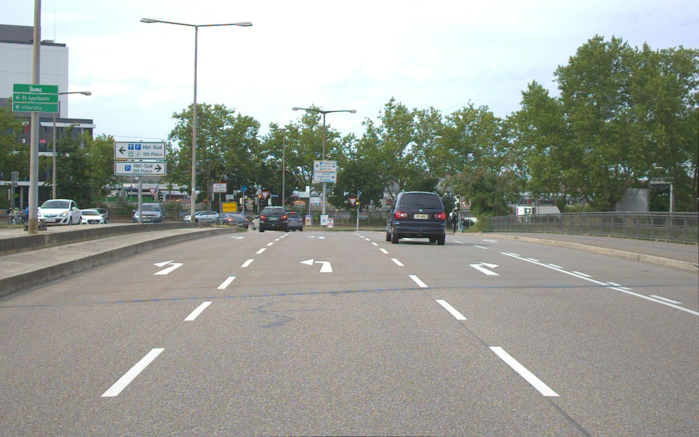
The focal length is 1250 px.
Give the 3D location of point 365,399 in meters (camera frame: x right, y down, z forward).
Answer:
(0.14, 1.41, 9.58)

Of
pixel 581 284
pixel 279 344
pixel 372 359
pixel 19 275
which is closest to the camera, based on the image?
pixel 372 359

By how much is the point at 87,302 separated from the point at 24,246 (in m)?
7.93

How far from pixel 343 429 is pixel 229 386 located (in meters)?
2.06

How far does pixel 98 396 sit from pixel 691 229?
111 feet

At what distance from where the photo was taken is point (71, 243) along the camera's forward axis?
29.0 m

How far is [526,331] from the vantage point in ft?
47.1

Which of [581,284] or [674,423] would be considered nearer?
[674,423]

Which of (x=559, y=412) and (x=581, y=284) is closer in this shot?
(x=559, y=412)

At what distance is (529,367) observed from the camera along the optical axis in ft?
37.0

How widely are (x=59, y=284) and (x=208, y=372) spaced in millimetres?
11103

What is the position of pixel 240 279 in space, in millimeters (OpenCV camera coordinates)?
(-1885, 1153, 22118)

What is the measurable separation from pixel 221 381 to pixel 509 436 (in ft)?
10.3

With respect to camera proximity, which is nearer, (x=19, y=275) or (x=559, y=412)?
(x=559, y=412)

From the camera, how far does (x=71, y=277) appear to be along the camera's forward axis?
75.1 ft

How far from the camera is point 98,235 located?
1285 inches

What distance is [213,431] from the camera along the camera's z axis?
8.18 meters

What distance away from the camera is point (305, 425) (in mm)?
8430

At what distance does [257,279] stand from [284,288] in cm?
209

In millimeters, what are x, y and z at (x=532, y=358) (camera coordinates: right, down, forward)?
(1758, 1364, 11865)

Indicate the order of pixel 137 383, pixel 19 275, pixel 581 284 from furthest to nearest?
pixel 581 284, pixel 19 275, pixel 137 383

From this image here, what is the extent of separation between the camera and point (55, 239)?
2810 centimetres

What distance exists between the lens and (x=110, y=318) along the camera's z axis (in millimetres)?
15537
